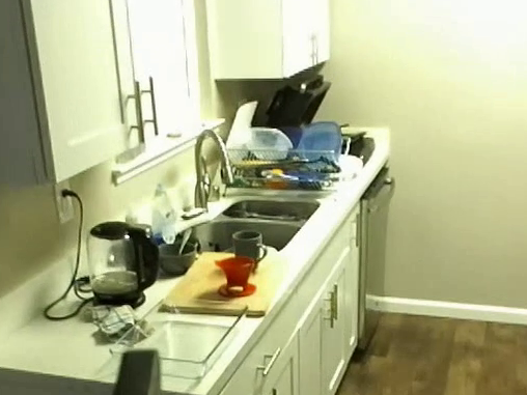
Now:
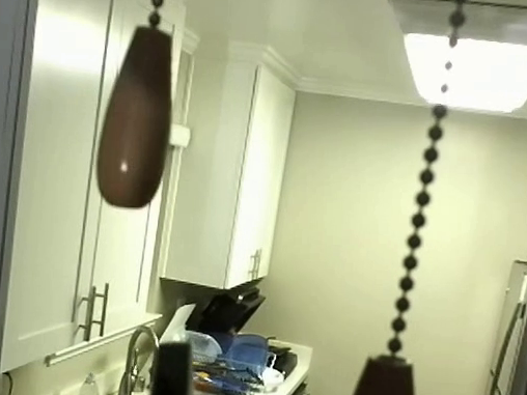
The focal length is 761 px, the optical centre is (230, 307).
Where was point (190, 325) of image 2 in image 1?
[255, 123]
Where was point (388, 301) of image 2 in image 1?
[467, 58]
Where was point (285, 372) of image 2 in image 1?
[364, 157]
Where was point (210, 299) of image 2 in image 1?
[272, 95]
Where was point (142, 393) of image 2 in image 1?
[219, 202]
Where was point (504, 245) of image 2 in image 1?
out of view
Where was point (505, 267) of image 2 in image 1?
out of view
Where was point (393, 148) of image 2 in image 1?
out of view
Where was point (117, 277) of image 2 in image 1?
[162, 71]
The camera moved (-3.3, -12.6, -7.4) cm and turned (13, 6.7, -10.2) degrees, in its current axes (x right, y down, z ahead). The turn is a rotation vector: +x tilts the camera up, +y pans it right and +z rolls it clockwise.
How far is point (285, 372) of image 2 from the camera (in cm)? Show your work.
Match in image 1: (364, 157)
Lens distortion: small
With the camera's turn undone = (364, 157) rotated by (-13, -6.7, 10.2) degrees = (281, 349)
Shift in y = 349 − 372 = -23 px
Pixels from centre = 349 − 307 = 42 px
Depth = (focal length × move down − pixels from centre × move ahead) ÷ shift = (761 × (-12.6) − 42 × (-7.4)) ÷ (-23) = (-9588.6 − (-310.8)) ÷ (-23) = -9277.8 ÷ (-23) = 403.4 cm
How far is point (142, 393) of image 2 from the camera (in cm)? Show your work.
Match in image 1: (219, 202)
Lens distortion: small
With the camera's turn undone = (219, 202) rotated by (-13, -6.7, 10.2) degrees = (133, 366)
Shift in y = 366 − 393 = -27 px
Pixels from centre = 366 − 307 = 59 px
Depth = (focal length × move down − pixels from centre × move ahead) ÷ shift = (761 × (-12.6) − 59 × (-7.4)) ÷ (-27) = (-9588.6 − (-436.6)) ÷ (-27) = -9152 ÷ (-27) = 339.0 cm
